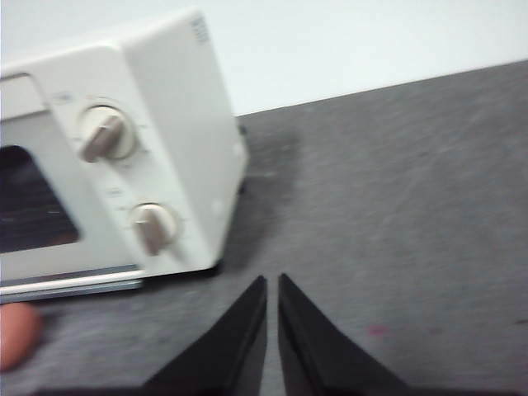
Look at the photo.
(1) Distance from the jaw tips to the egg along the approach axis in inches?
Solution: 5.4 inches
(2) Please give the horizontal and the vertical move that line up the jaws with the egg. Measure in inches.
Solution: left 7.9 inches; down 5.1 inches
